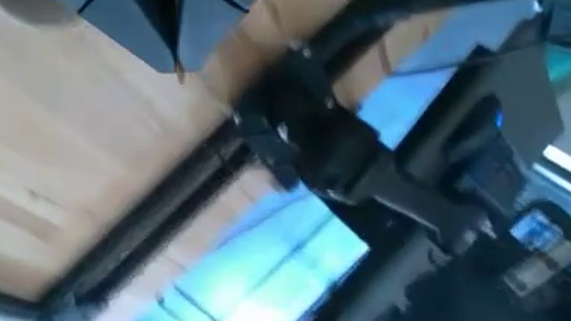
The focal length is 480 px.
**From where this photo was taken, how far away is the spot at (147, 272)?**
62.2 centimeters.

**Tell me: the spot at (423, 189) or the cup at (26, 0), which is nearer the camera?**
The cup at (26, 0).

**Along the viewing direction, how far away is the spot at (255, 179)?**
65.5 centimeters.

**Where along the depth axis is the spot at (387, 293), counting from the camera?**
85.6 centimeters.

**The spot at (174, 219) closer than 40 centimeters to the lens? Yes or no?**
No.

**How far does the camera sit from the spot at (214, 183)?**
58.4 centimeters.

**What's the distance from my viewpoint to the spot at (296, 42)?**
54.4 centimeters.

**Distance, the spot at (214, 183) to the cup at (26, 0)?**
36.8 centimeters.

